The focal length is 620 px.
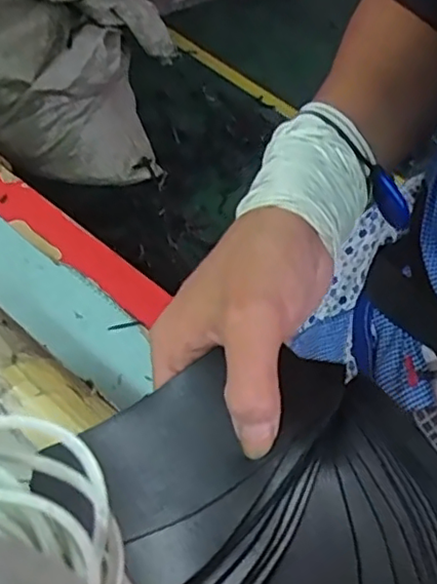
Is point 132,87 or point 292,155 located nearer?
point 292,155

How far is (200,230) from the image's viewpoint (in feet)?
5.485

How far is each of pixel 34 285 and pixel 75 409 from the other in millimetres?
259

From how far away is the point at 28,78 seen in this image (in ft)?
5.064

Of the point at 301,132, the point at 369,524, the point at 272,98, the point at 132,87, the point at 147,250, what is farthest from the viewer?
the point at 272,98

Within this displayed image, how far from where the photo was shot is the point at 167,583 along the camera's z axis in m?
0.243

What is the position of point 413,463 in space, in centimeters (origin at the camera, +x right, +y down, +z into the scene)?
(8.3, 7.2, 25.4)

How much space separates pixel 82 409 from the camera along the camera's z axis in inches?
12.78

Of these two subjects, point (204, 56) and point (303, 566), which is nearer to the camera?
point (303, 566)

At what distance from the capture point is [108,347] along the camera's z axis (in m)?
0.513

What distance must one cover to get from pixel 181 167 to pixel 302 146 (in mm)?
1568

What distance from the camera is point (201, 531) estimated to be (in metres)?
0.251

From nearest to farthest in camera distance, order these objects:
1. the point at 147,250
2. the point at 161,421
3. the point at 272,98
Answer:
the point at 161,421 → the point at 147,250 → the point at 272,98

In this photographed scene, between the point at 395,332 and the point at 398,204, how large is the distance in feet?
0.258

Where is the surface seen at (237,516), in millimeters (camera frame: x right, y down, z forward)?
(8, 94, 251)

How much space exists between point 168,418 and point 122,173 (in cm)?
148.6

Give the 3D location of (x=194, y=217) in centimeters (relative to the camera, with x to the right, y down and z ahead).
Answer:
(-6.3, -19.7, 170.3)

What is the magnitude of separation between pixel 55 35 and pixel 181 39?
1.886 feet

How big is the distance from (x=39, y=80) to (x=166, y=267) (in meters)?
0.534

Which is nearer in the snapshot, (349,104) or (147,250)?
(349,104)

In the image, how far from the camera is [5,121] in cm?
157.2

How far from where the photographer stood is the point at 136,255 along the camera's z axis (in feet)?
4.987

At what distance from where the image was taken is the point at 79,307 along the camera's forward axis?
0.537 metres
